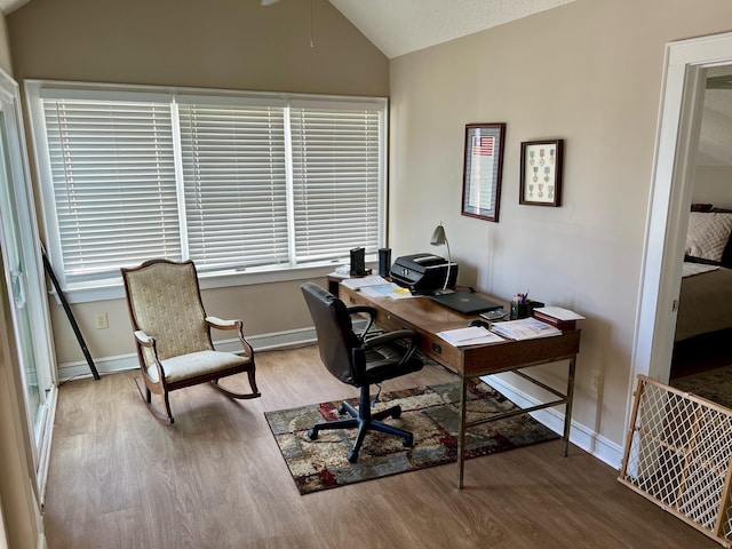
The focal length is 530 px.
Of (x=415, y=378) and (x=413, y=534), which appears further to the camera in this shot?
(x=415, y=378)

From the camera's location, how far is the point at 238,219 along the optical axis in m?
4.22

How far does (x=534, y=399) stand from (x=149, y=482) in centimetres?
226

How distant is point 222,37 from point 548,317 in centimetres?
304

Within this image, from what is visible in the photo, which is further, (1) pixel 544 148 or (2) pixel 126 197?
(2) pixel 126 197

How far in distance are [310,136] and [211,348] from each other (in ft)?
6.18

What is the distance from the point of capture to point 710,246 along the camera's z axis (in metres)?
4.66

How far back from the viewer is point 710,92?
4.60m

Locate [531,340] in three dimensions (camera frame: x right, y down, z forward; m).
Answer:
(0.81, 0.32, 2.59)

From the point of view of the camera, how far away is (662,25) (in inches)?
90.6

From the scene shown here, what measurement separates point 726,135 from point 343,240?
3.59 meters

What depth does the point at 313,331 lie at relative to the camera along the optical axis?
4.62 m

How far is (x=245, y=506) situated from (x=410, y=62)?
3.42m

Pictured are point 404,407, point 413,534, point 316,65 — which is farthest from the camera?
point 316,65

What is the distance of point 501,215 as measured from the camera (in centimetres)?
341

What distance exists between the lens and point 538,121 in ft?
9.99

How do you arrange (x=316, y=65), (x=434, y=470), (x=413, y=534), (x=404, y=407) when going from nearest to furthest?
(x=413, y=534)
(x=434, y=470)
(x=404, y=407)
(x=316, y=65)

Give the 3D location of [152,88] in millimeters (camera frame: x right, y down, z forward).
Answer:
(-1517, -1322, 3746)

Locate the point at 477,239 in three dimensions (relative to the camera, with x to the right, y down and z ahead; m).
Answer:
(0.78, -0.24, 3.67)

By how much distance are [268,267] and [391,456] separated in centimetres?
211

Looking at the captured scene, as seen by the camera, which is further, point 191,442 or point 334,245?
point 334,245

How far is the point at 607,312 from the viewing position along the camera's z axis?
2.72 m

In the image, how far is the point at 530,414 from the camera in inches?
131
